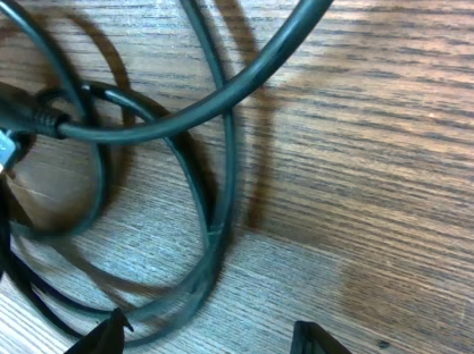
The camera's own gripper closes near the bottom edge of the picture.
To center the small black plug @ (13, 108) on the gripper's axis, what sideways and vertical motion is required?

To line the gripper up with the small black plug @ (13, 108) in its own frame, it should move 7.0 centimetres to the left and 4.8 centimetres up.

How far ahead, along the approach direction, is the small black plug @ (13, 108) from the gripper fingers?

5.9 centimetres from the fingertips.

